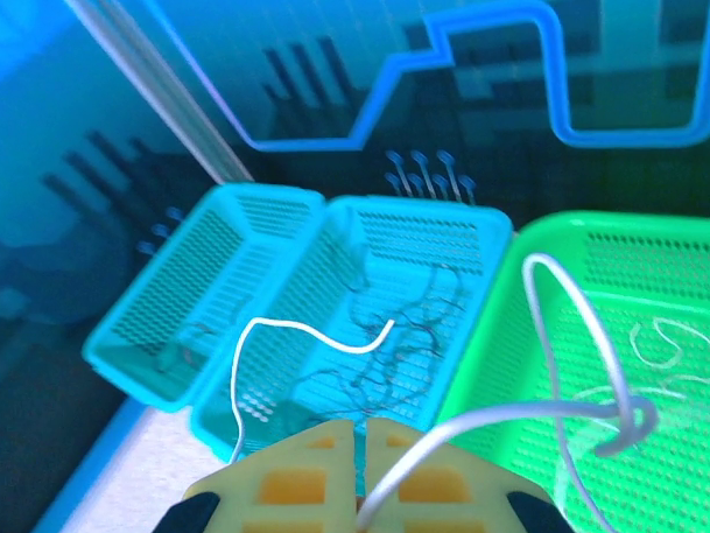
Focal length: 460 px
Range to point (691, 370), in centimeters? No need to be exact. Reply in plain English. In camera coordinates, point (691, 370) has a depth of 42 centimeters.
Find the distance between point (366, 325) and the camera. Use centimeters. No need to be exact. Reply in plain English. Point (366, 325) has a depth from the camera of 60 centimeters.
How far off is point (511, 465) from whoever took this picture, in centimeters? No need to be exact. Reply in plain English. The z-distance from the camera to point (511, 465) is 43 centimeters.
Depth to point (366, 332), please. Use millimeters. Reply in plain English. Looking through the camera, point (366, 332) is about 595 millimeters away.
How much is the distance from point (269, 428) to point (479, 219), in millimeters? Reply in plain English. The Euclidean distance from point (269, 428) to point (479, 219) measures 351 millimeters.
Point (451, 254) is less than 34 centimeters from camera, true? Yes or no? no
